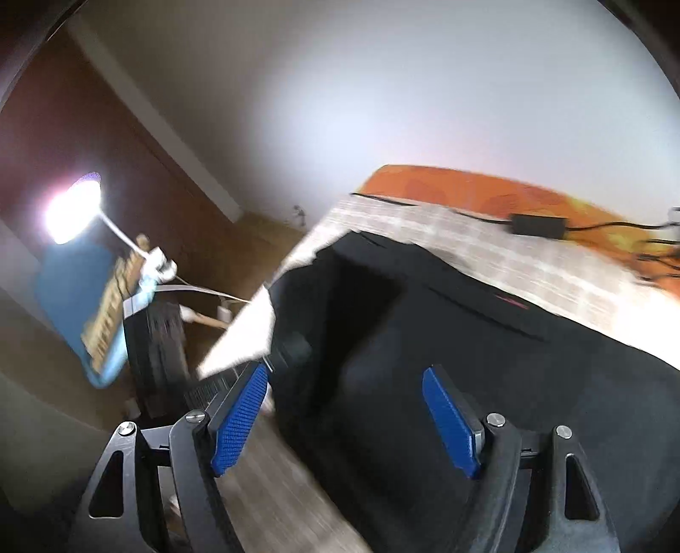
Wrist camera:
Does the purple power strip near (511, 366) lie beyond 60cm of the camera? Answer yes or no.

can't see any purple power strip

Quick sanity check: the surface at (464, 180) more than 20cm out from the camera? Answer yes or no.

yes

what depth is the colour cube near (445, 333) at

not visible

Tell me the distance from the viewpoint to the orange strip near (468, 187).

roughly 29.7cm

